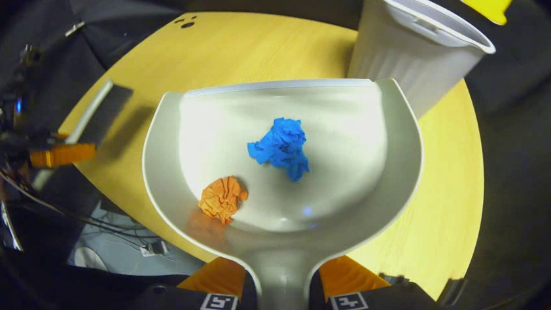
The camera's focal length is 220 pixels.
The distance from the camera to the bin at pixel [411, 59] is 191 mm.
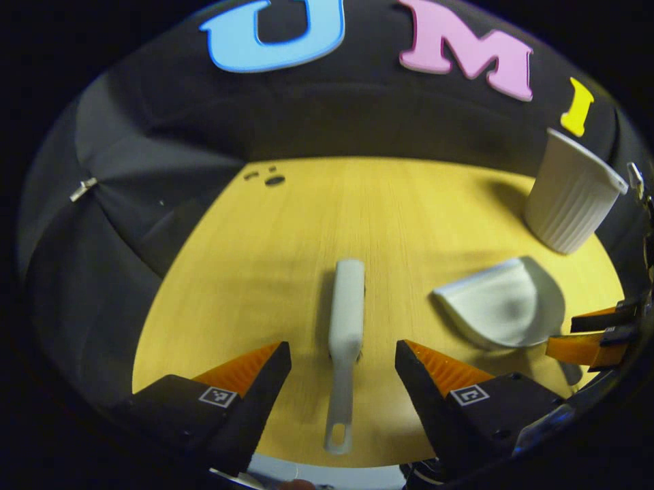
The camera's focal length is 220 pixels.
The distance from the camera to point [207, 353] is 234 mm.
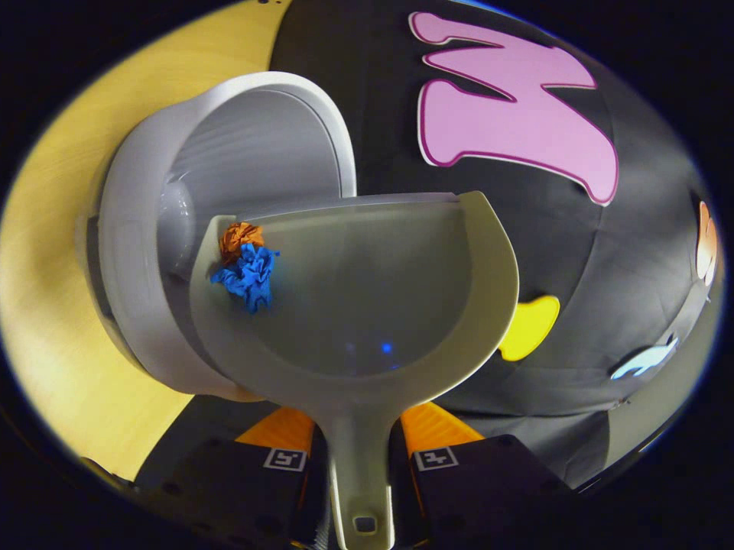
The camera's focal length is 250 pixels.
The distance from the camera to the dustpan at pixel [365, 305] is 154 mm.
